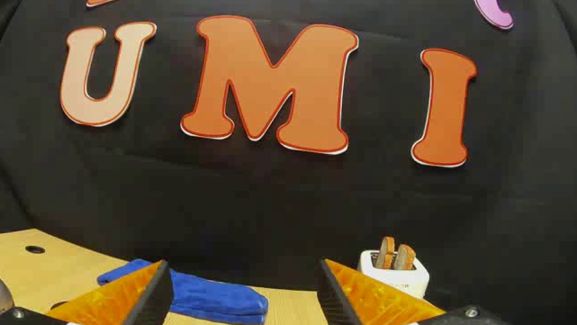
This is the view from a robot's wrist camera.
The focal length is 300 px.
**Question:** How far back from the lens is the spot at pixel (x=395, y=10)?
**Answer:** 618 millimeters

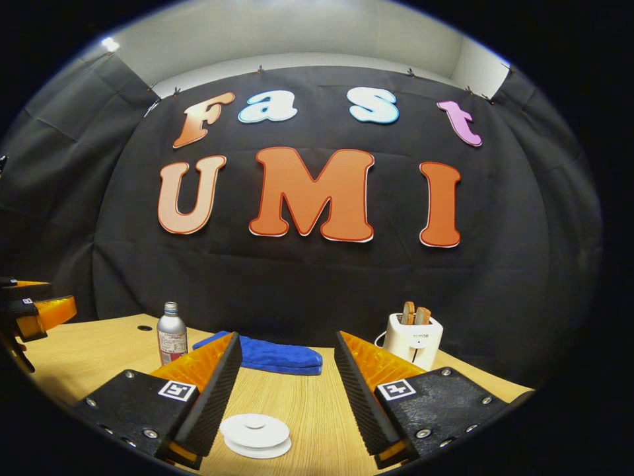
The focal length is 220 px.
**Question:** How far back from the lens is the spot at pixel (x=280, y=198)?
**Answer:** 651 millimeters

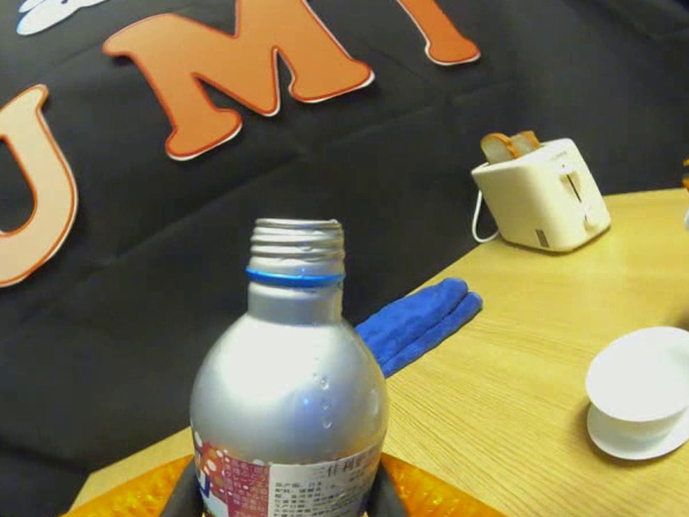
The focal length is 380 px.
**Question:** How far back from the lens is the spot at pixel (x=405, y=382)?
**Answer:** 323 millimeters

